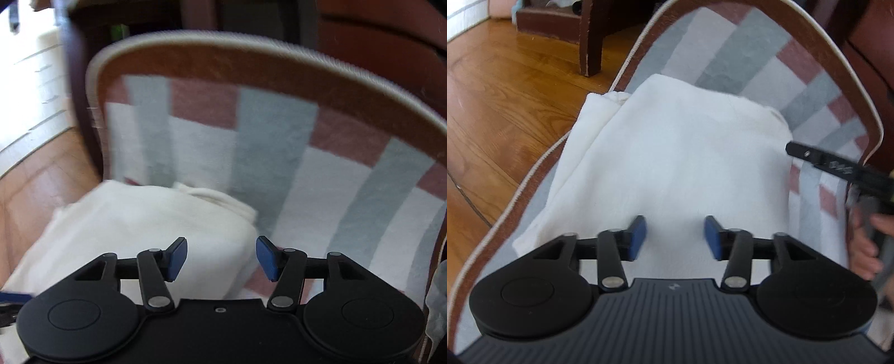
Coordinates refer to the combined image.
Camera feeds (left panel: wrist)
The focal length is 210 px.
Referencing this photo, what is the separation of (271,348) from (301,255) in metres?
0.059

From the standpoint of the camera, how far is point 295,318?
5.1 centimetres

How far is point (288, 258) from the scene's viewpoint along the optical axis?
91 mm

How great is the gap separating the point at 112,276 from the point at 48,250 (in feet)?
0.826

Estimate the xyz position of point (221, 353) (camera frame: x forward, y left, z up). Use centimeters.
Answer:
(4.0, -0.1, -3.7)

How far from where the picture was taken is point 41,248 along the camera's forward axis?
221 mm

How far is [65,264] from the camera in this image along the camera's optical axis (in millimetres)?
192

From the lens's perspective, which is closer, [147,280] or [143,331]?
[143,331]

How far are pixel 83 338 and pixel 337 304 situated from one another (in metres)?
0.074

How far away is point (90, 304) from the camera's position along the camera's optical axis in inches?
1.98

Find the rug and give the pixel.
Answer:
(279, 157)

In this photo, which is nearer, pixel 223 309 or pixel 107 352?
pixel 107 352

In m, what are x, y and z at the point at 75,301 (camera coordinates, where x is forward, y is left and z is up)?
(0.050, 0.046, -0.033)

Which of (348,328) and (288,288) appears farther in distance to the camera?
(288,288)

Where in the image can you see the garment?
(134, 224)

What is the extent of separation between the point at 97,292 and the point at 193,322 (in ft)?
0.112

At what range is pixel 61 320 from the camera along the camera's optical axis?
40 mm

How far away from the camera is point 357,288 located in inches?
2.26

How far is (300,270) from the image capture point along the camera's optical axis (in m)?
0.077
